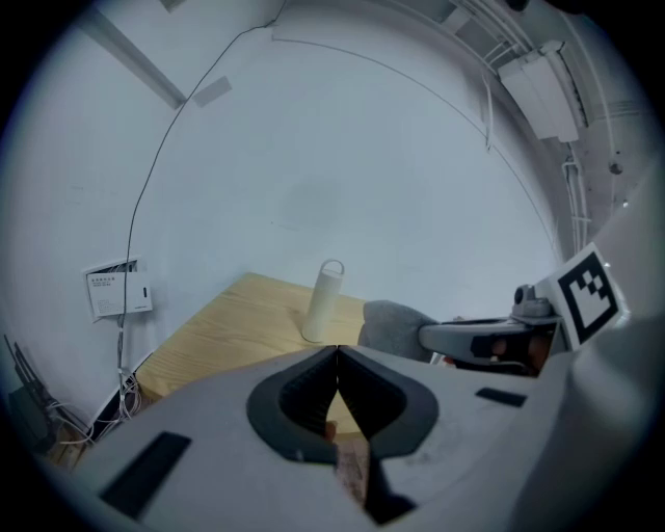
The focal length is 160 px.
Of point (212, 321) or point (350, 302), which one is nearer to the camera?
point (212, 321)

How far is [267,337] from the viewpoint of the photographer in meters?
0.330

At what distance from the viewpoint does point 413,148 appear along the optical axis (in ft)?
2.159

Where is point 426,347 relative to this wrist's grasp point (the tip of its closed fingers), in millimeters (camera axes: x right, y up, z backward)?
(91, -34, -32)

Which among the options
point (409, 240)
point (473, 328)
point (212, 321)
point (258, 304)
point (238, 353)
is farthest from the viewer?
point (409, 240)

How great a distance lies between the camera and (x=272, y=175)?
1.962 ft

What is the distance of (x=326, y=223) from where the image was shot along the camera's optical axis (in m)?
0.685

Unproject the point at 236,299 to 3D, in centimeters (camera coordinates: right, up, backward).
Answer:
(-29.5, -10.3, -42.7)

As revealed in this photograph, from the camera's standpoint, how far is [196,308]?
2.183 feet

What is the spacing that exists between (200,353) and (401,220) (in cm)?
87.8

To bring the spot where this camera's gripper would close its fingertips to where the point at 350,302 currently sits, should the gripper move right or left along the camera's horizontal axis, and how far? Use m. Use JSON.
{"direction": "right", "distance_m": 0.071}

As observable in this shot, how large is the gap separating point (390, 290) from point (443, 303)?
0.462 meters

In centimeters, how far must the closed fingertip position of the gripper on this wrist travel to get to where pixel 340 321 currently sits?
42.0

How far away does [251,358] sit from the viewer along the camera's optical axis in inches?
10.01

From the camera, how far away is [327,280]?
33.6 centimetres

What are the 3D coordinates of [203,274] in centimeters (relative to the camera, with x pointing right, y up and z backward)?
(-63.7, -4.4, -63.8)

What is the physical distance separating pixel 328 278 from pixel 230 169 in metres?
0.675

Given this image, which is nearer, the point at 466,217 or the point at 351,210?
the point at 351,210

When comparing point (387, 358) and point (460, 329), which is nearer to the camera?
point (387, 358)

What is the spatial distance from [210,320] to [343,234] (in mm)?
593

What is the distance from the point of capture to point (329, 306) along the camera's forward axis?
1.152ft

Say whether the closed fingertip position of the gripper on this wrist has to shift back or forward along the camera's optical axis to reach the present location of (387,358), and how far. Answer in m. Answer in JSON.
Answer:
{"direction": "back", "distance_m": 0.027}

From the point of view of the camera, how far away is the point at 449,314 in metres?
0.958

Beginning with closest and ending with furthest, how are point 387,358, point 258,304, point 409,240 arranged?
point 387,358
point 258,304
point 409,240

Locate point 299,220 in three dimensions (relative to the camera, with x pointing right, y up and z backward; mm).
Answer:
(-147, 198, -663)

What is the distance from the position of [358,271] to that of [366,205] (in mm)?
320

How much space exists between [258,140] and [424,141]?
2.793 ft
